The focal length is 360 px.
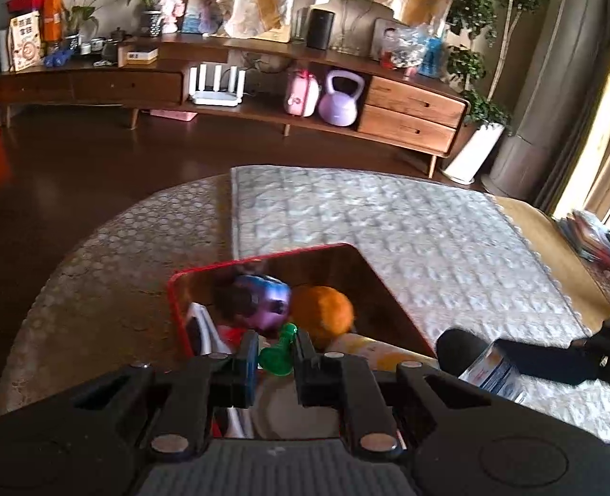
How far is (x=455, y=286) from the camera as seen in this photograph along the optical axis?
1.426ft

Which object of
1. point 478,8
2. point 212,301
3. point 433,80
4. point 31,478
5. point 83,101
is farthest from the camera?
point 433,80

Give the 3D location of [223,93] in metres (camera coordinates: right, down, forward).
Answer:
(-0.394, -0.773, 1.624)

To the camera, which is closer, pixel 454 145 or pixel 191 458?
pixel 191 458

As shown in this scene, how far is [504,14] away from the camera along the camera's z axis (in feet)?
4.358

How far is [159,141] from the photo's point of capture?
1.558 metres

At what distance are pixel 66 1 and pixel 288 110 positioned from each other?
4.775 ft

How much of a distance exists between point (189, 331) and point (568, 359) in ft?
0.820

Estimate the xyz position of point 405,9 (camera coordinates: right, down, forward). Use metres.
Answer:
(0.522, -1.166, 1.422)

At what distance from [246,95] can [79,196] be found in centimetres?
98.9

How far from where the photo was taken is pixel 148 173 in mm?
1352

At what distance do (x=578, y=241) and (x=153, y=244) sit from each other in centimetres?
81.9

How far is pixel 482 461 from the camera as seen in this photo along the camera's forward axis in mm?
52

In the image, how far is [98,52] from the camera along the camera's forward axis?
1.396m

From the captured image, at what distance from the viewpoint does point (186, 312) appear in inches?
11.07

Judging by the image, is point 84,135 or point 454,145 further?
point 454,145

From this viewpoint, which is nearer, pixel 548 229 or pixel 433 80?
pixel 548 229

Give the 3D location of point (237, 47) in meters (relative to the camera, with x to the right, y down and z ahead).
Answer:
(-0.288, -0.904, 1.403)

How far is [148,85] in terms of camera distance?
141.5cm

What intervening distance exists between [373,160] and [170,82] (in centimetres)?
108.7

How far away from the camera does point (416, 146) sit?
169.8 centimetres

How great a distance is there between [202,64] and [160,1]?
0.418 metres

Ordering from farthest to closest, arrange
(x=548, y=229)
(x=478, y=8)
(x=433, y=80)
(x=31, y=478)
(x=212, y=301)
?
(x=433, y=80), (x=478, y=8), (x=548, y=229), (x=212, y=301), (x=31, y=478)
